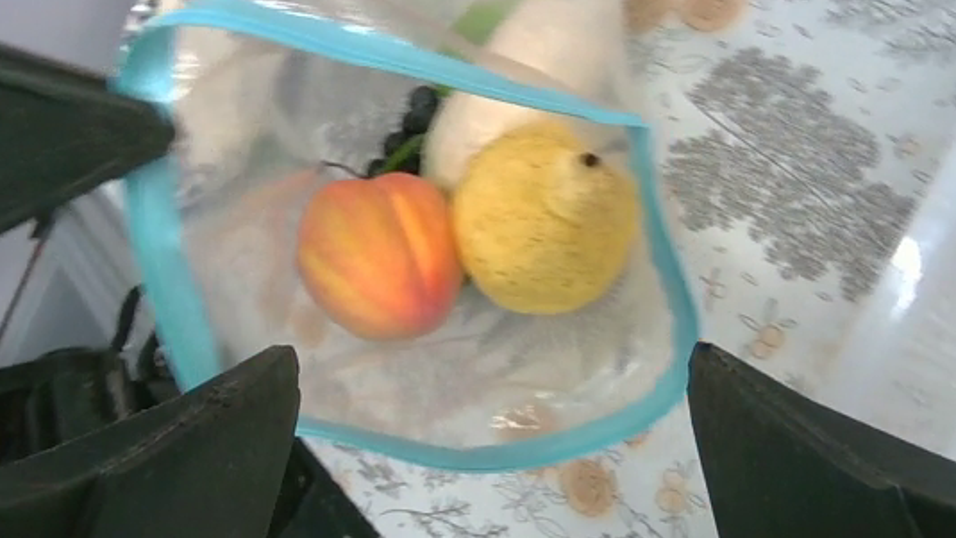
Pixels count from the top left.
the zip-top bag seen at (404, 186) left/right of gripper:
left
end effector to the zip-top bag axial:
0.131 metres
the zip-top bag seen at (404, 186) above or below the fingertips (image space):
above
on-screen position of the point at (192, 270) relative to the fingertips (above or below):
above
